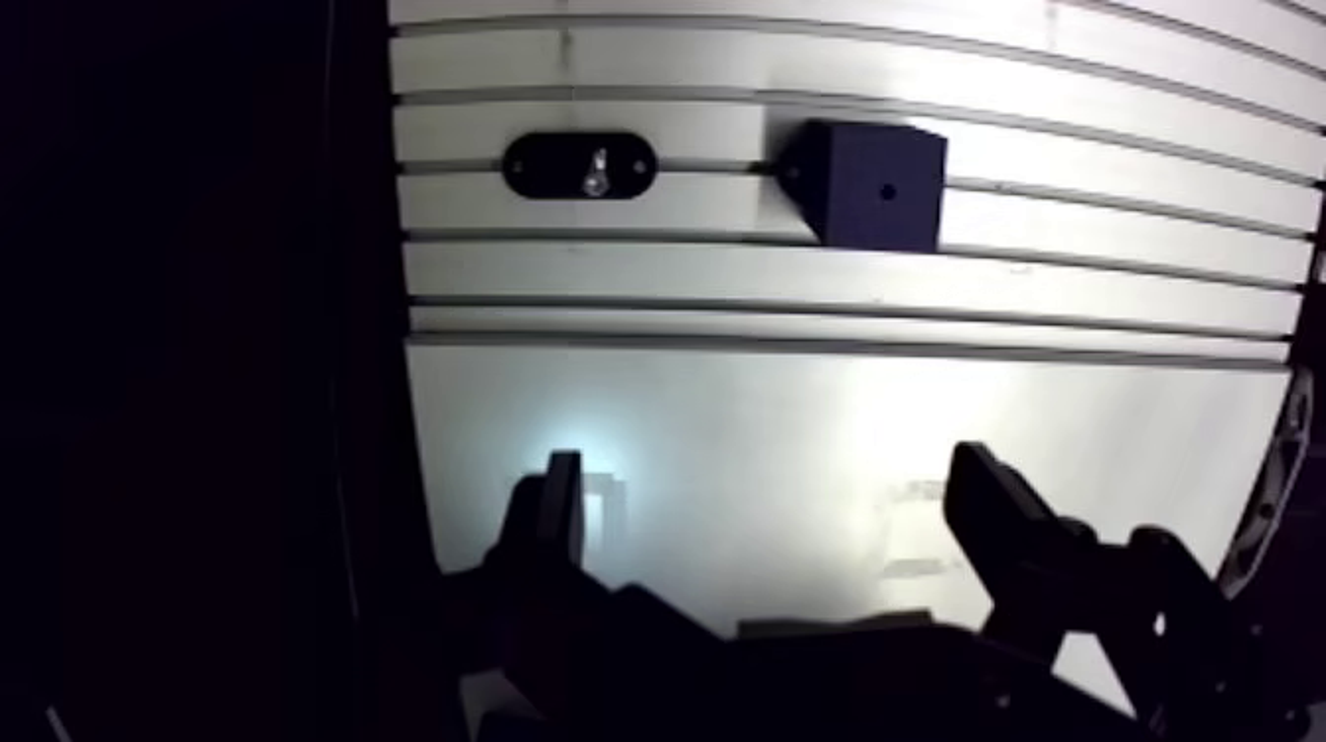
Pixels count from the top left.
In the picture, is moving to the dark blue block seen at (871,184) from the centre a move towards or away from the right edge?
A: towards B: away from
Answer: A: towards
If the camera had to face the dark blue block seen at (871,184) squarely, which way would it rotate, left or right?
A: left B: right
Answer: B: right
